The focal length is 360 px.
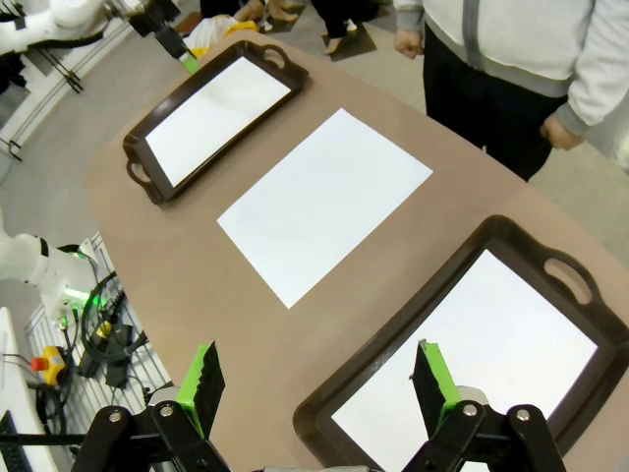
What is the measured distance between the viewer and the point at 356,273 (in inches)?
19.07

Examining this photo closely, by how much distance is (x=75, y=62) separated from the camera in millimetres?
2850

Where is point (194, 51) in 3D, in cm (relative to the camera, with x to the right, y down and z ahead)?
(-82.6, -131.1, 203.3)

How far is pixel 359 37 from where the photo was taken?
196.8cm

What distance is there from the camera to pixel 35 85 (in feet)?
8.804

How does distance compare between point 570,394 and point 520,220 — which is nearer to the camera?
point 570,394

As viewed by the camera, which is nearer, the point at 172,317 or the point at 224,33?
the point at 172,317

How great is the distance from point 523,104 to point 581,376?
0.485 meters

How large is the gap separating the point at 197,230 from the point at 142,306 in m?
0.168

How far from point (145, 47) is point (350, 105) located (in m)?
3.120

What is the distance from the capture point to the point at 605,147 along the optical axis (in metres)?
1.271

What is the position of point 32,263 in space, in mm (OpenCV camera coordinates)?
(-644, 37, 618)

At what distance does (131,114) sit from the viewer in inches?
88.75

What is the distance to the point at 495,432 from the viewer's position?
8.3cm

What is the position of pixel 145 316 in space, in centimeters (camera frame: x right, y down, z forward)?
(-29.5, 12.0, 55.5)

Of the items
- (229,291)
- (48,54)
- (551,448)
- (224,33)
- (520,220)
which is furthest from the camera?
(48,54)

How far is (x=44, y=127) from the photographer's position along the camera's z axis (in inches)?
110.97

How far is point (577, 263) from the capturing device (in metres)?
0.368

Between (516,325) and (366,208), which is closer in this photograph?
(516,325)

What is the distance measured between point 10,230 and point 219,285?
3115 millimetres

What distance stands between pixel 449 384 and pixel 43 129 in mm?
4202

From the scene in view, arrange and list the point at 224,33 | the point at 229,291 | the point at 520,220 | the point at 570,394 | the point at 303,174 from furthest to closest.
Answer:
the point at 224,33, the point at 303,174, the point at 229,291, the point at 520,220, the point at 570,394

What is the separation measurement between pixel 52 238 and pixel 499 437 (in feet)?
8.897
